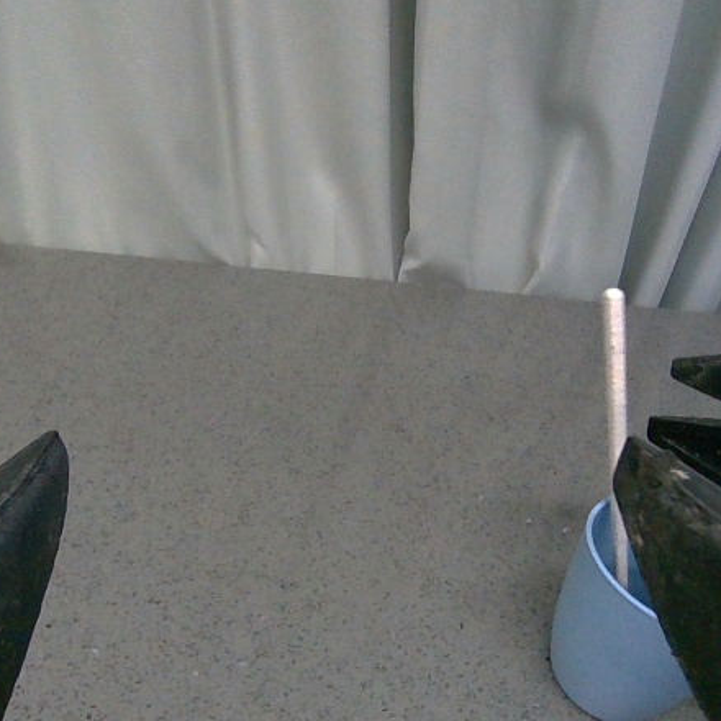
Input: Please report the distance between the lens and the cup at (603,656).
Output: 299mm
Input: Before grasping the cup at (603,656), what lateral and vertical alignment move is needed?
Output: Right: 141mm, down: 210mm
